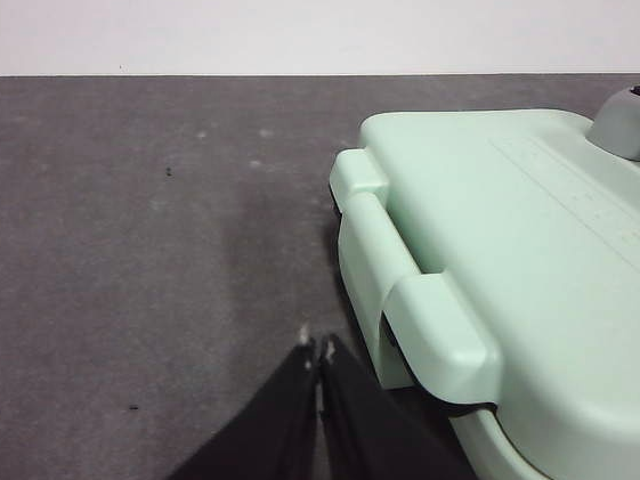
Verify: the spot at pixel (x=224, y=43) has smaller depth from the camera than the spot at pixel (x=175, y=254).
No.
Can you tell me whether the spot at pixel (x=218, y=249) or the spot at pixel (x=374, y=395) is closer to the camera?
spot at pixel (x=374, y=395)
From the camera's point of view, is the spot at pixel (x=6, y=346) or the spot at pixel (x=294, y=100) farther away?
spot at pixel (x=294, y=100)
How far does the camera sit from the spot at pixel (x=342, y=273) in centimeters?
29.7
